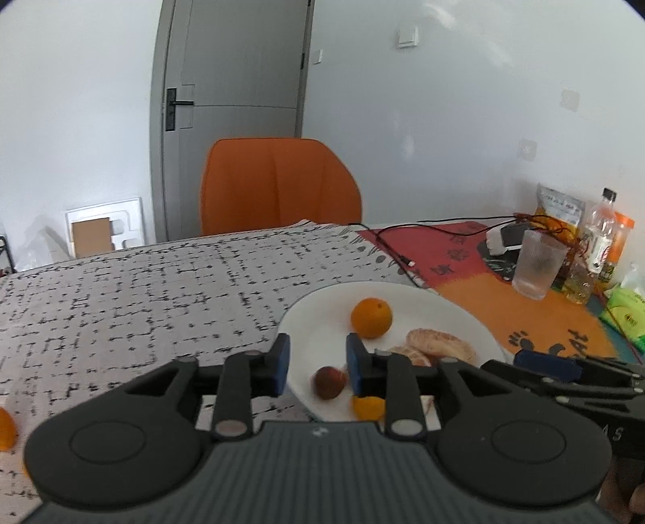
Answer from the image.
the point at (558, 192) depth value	21 in
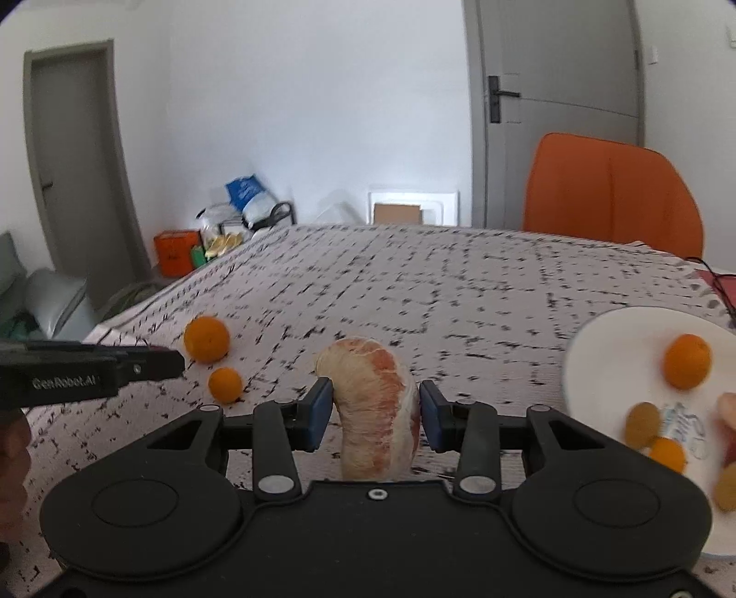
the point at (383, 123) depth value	61 in
